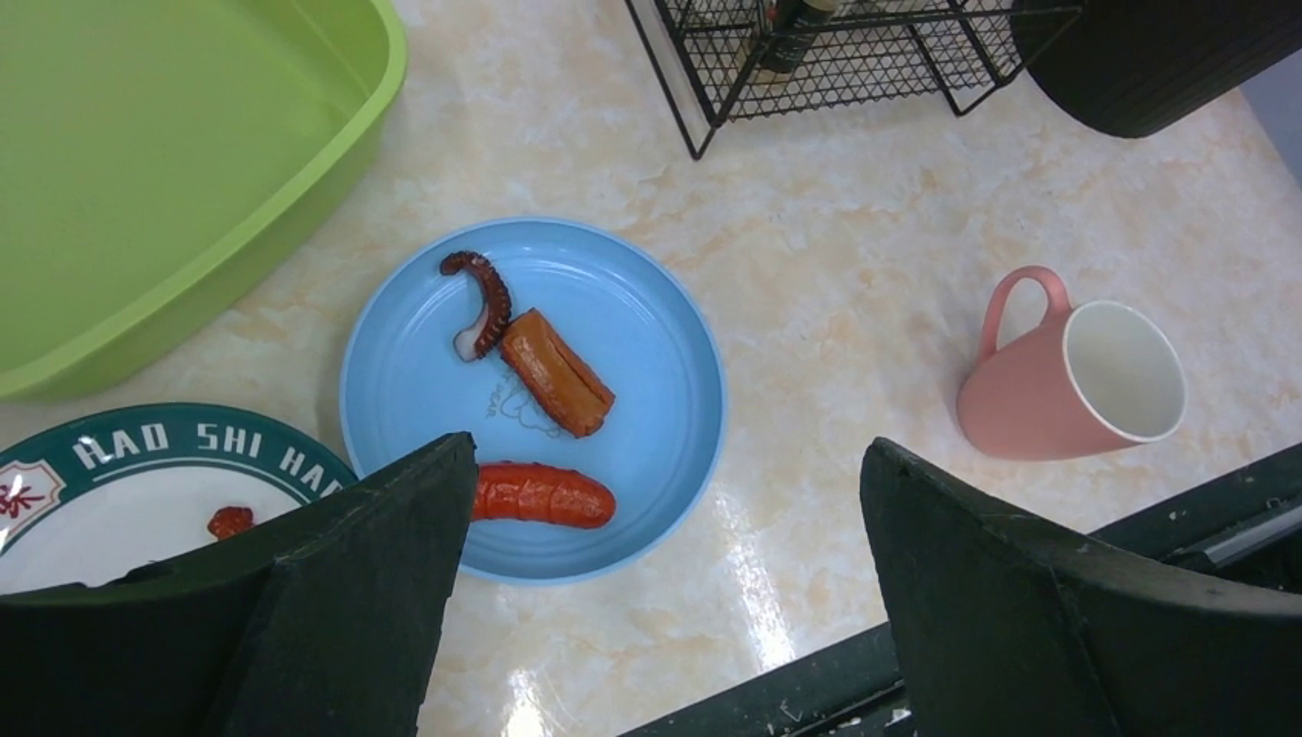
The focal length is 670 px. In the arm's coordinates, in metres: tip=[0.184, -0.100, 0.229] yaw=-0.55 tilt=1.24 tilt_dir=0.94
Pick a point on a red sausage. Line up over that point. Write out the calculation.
Red sausage: at (530, 492)
Going straight down, the gripper lands at: (558, 547)
Error right in the image ~ -0.017 m
Error up in the image ~ 0.024 m
Image right, in the arm's axes = (cos(yaw), sin(yaw)) = (cos(-0.55), sin(-0.55)) = (0.853, -0.523)
Image up, in the arm's axes = (-sin(yaw), cos(yaw)) = (0.523, 0.853)
Move = error right * image right + error up * image up = -0.017 * (0.853, -0.523) + 0.024 * (0.523, 0.853) = (-0.002, 0.029) m
Target = tip + move = (0.184, -0.100) + (-0.002, 0.029) = (0.182, -0.071) m
Length of the move = sqrt((-0.002)**2 + 0.029**2) = 0.029 m
Lined up before moving (within 0.02 m)? 0.029 >= 0.02, so no
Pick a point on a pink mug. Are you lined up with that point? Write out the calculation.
Pink mug: at (1073, 395)
Going straight down, the gripper lands at: (558, 547)
Error right in the image ~ 0.253 m
Error up in the image ~ 0.075 m
Image right, in the arm's axes = (cos(yaw), sin(yaw)) = (cos(-0.55), sin(-0.55)) = (0.853, -0.523)
Image up, in the arm's axes = (-sin(yaw), cos(yaw)) = (0.523, 0.853)
Move = error right * image right + error up * image up = 0.253 * (0.853, -0.523) + 0.075 * (0.523, 0.853) = (0.255, -0.068) m
Target = tip + move = (0.184, -0.100) + (0.255, -0.068) = (0.439, -0.168) m
Length of the move = sqrt(0.255**2 + (-0.068)**2) = 0.264 m
Lined up (within 0.02 m)? 0.264 >= 0.02, so no
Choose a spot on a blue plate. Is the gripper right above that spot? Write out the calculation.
Blue plate: at (418, 395)
Going straight down, the gripper lands at: (558, 547)
Error right in the image ~ -0.078 m
Error up in the image ~ 0.075 m
Image right, in the arm's axes = (cos(yaw), sin(yaw)) = (cos(-0.55), sin(-0.55)) = (0.853, -0.523)
Image up, in the arm's axes = (-sin(yaw), cos(yaw)) = (0.523, 0.853)
Move = error right * image right + error up * image up = -0.078 * (0.853, -0.523) + 0.075 * (0.523, 0.853) = (-0.027, 0.105) m
Target = tip + move = (0.184, -0.100) + (-0.027, 0.105) = (0.157, 0.005) m
Length of the move = sqrt((-0.027)**2 + 0.105**2) = 0.108 m
Lined up (within 0.02 m)? 0.108 >= 0.02, so no
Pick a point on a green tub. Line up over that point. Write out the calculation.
Green tub: at (192, 108)
Going straight down, the gripper lands at: (558, 547)
Error right in the image ~ -0.219 m
Error up in the image ~ 0.231 m
Image right, in the arm's axes = (cos(yaw), sin(yaw)) = (cos(-0.55), sin(-0.55)) = (0.853, -0.523)
Image up, in the arm's axes = (-sin(yaw), cos(yaw)) = (0.523, 0.853)
Move = error right * image right + error up * image up = -0.219 * (0.853, -0.523) + 0.231 * (0.523, 0.853) = (-0.066, 0.312) m
Target = tip + move = (0.184, -0.100) + (-0.066, 0.312) = (0.118, 0.212) m
Length of the move = sqrt((-0.066)**2 + 0.312**2) = 0.319 m
Lined up before moving (within 0.02 m)? 0.319 >= 0.02, so no
